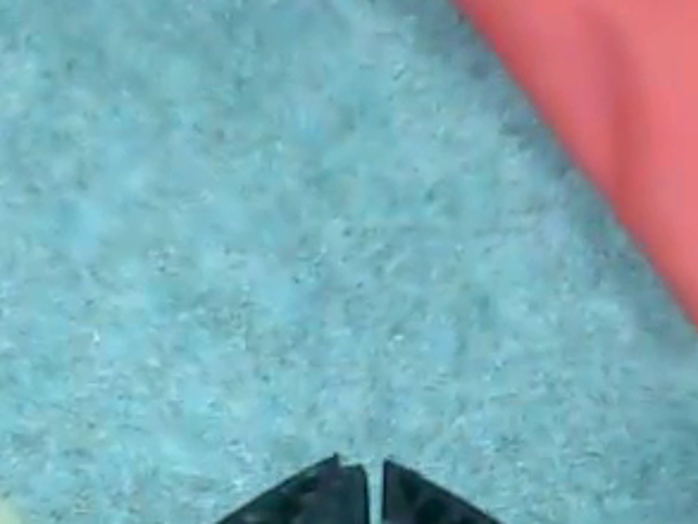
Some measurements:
What distance separates pixel [539, 498] from the camera? Round it.
~0.26 m
What distance separates pixel [79, 55] from the camera? Round it.
~0.23 m
What is the Euclidean distance between pixel [206, 265] and pixel [496, 277]? Round it.
~0.06 m
